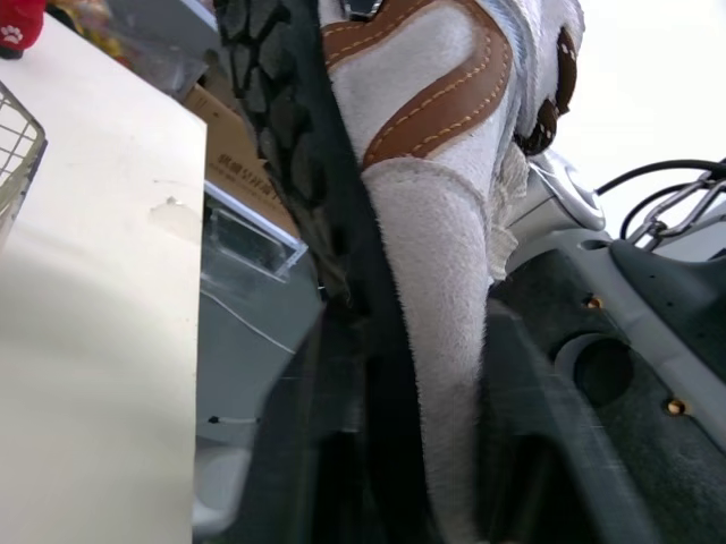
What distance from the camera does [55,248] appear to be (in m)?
0.330

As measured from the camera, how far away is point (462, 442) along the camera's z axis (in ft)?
0.213

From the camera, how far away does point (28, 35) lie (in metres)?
0.437

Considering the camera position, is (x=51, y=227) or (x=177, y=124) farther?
(x=177, y=124)

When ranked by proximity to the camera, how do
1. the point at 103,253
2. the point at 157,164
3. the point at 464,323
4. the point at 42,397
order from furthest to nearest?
the point at 157,164 → the point at 103,253 → the point at 42,397 → the point at 464,323

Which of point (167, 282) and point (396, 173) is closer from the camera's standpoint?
point (396, 173)

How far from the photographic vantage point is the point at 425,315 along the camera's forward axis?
66 millimetres

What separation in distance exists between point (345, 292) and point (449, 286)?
20mm

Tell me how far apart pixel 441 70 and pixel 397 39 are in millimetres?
10

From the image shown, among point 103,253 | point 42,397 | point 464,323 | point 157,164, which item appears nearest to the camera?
point 464,323

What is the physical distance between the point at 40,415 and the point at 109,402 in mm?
40

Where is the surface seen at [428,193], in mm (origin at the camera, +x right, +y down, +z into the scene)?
(10, -12, 71)

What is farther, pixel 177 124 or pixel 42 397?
pixel 177 124

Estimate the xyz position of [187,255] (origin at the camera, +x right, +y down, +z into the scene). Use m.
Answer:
(-0.175, -0.015, 0.446)

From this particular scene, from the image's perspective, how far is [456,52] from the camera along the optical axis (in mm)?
83

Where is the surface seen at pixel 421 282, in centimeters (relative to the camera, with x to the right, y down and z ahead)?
(0.9, 0.2, 6.6)

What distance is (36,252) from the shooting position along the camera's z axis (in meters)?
0.316

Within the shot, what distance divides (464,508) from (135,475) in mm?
266

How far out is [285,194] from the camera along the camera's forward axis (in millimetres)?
94

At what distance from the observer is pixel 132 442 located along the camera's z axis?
27.7cm

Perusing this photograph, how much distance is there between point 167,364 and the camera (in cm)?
33.9
